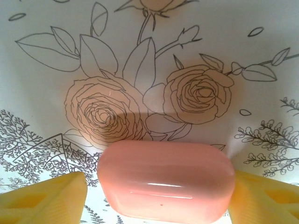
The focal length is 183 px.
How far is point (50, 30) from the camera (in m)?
0.07
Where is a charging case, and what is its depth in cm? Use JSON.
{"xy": [165, 179], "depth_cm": 7.0}
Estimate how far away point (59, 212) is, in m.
0.07
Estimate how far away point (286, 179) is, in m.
0.09
